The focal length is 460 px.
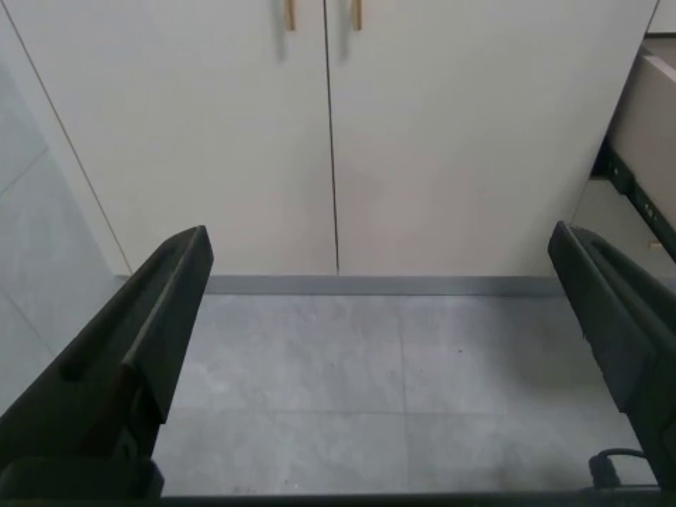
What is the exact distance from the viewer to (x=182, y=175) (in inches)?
29.55

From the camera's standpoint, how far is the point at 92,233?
0.835 metres

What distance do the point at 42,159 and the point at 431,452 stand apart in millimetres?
765

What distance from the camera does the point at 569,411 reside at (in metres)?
0.793

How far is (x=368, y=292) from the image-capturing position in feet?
3.312

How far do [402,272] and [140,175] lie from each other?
0.496 metres

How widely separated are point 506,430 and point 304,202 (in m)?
0.520

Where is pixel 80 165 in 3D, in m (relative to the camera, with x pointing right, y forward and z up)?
(-0.408, 0.740, 0.140)

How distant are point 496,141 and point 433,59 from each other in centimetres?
16.6

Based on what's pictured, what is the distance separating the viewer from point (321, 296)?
1021 mm

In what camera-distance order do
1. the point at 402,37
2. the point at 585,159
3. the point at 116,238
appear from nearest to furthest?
the point at 402,37, the point at 585,159, the point at 116,238

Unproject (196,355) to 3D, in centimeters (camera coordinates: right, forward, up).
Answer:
(-27.6, 90.4, -20.0)

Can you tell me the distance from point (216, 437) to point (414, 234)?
491mm

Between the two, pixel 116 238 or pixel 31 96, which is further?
pixel 116 238

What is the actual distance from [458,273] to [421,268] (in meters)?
0.074

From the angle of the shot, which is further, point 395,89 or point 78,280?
point 78,280

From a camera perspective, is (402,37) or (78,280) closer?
(402,37)

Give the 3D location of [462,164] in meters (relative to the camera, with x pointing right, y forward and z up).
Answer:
(0.198, 0.727, 0.142)

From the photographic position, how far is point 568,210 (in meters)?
0.779

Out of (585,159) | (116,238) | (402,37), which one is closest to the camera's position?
(402,37)

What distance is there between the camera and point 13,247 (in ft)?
2.137

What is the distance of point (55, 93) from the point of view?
659 mm

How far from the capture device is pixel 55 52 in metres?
0.621
